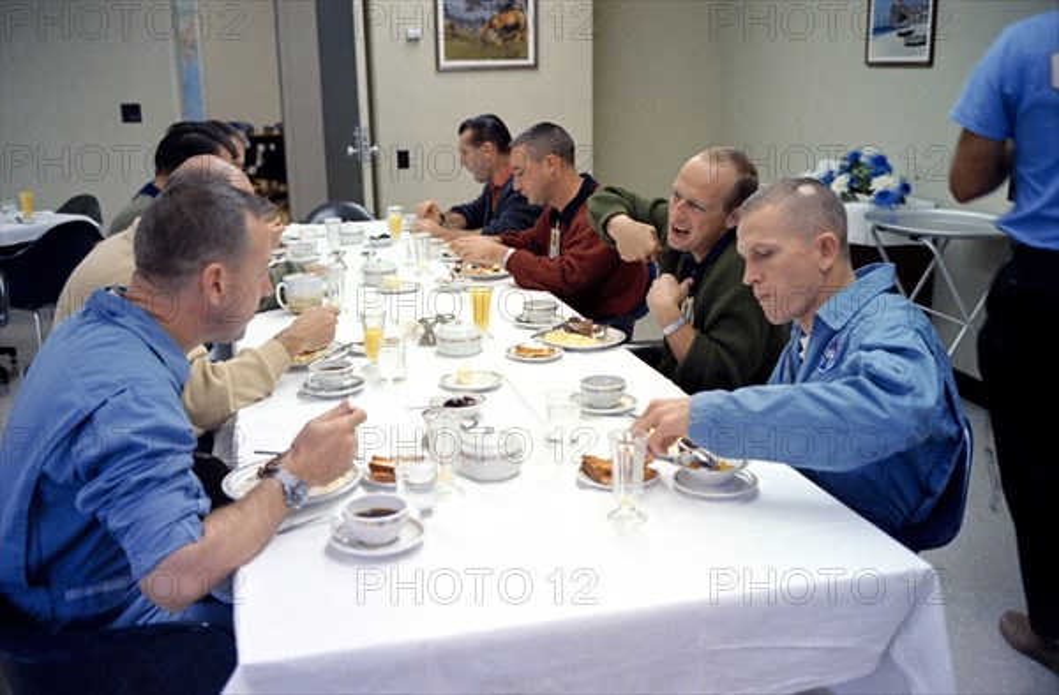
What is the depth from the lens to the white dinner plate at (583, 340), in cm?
268.6
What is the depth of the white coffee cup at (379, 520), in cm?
147.6
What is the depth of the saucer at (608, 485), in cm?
170.0
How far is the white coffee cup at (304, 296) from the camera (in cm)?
309.4
